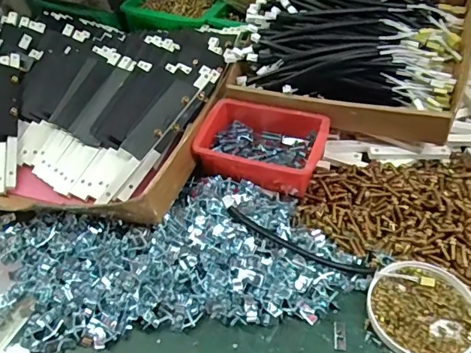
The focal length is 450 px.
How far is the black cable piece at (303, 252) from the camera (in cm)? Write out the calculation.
Edges: (227, 209), (372, 274)
Physical size ≈ 16.9 cm
Size in pixels = √((372 − 227)² + (274 − 209)²) = 159 px
Distance from the camera = focal length × physical size ÷ size in pixels = 450 × 16.9 ÷ 159 = 47.8 cm
